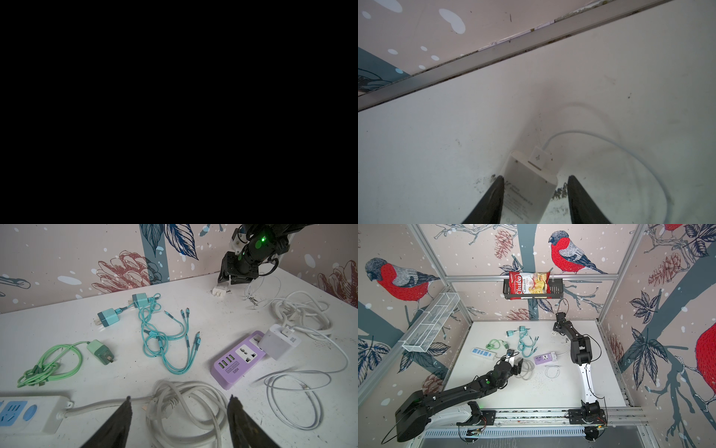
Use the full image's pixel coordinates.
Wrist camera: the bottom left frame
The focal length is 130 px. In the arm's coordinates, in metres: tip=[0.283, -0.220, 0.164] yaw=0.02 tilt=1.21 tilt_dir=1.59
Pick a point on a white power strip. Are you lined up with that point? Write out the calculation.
White power strip: pixel (29, 414)
Going straight down, the gripper lands at: (177, 434)
Gap right in the image ≈ -0.242 m
Gap up in the image ≈ 0.026 m
Image right, in the arm's axes = (cos(yaw), sin(yaw)) = (cos(0.02), sin(0.02)) = (1.000, 0.020)
Image up, in the arm's axes = (-sin(yaw), cos(yaw)) = (-0.020, 1.000)
Move = gap right · image right + gap up · image up = -0.242 · (1.000, 0.020) + 0.026 · (-0.020, 1.000) = (-0.243, 0.021) m
Target = tip + move = (0.283, -0.220) + (-0.243, 0.021) = (0.040, -0.199) m
Distance to move = √((-0.243)² + 0.021²) = 0.244 m
Lined up (within 0.02 m)? 0.244 ≥ 0.02, so no
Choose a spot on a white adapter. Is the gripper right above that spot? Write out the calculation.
White adapter: pixel (278, 344)
Going straight down, the gripper lands at: (177, 434)
Gap right in the image ≈ 0.194 m
Gap up in the image ≈ 0.119 m
Image right, in the arm's axes = (cos(yaw), sin(yaw)) = (cos(0.02), sin(0.02)) = (1.000, 0.020)
Image up, in the arm's axes = (-sin(yaw), cos(yaw)) = (-0.020, 1.000)
Move = gap right · image right + gap up · image up = 0.194 · (1.000, 0.020) + 0.119 · (-0.020, 1.000) = (0.192, 0.123) m
Target = tip + move = (0.283, -0.220) + (0.192, 0.123) = (0.475, -0.097) m
Distance to move = √(0.192² + 0.123²) = 0.228 m
Lined up (within 0.02 m)? 0.228 ≥ 0.02, so no
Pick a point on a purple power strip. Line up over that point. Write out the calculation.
Purple power strip: pixel (240, 360)
Going straight down, the gripper lands at: (177, 434)
Gap right in the image ≈ 0.131 m
Gap up in the image ≈ 0.111 m
Image right, in the arm's axes = (cos(yaw), sin(yaw)) = (cos(0.02), sin(0.02)) = (1.000, 0.020)
Image up, in the arm's axes = (-sin(yaw), cos(yaw)) = (-0.020, 1.000)
Move = gap right · image right + gap up · image up = 0.131 · (1.000, 0.020) + 0.111 · (-0.020, 1.000) = (0.129, 0.114) m
Target = tip + move = (0.283, -0.220) + (0.129, 0.114) = (0.412, -0.106) m
Distance to move = √(0.129² + 0.114²) = 0.172 m
Lined up before moving (within 0.02 m)? 0.172 ≥ 0.02, so no
